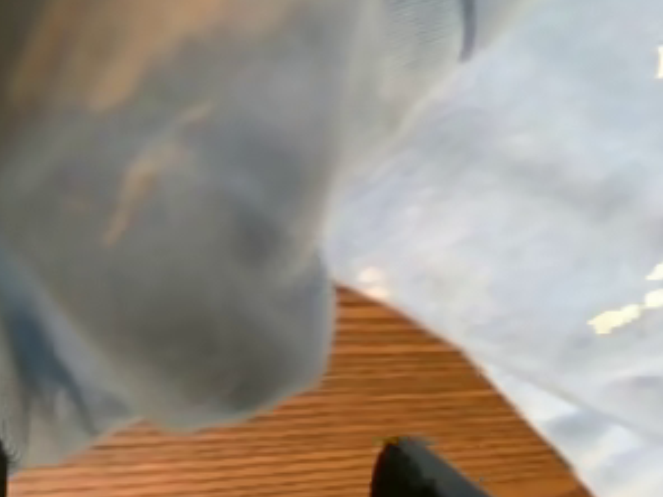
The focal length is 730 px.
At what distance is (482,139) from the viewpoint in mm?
139

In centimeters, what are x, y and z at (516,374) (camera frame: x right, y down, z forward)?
(4.1, 2.9, 18.1)

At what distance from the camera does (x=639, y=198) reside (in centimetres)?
16.2

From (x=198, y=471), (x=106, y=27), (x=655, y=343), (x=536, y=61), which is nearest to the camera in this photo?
(x=106, y=27)

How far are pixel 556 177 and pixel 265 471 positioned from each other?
3.49 inches

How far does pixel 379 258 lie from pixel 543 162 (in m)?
0.037

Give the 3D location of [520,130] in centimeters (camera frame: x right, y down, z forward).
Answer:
(3.4, -2.2, 14.1)

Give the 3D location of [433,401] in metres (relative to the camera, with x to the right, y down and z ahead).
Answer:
(0.023, 0.036, 0.179)

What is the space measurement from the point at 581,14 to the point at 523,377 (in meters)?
0.086

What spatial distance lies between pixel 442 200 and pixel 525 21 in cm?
3.4

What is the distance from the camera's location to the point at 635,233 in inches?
6.58

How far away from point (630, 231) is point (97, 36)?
123 millimetres

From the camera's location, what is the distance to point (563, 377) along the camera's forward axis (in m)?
0.184

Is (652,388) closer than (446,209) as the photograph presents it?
No

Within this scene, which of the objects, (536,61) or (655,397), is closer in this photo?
(536,61)

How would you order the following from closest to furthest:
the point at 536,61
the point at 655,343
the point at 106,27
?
the point at 106,27 → the point at 536,61 → the point at 655,343

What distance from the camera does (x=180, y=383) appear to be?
4.33 inches

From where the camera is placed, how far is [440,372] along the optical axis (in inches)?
6.89

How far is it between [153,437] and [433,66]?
0.304 feet

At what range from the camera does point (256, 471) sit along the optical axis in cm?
16.7

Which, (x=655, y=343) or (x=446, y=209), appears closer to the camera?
(x=446, y=209)

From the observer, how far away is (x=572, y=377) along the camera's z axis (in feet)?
0.607

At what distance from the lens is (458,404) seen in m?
0.183
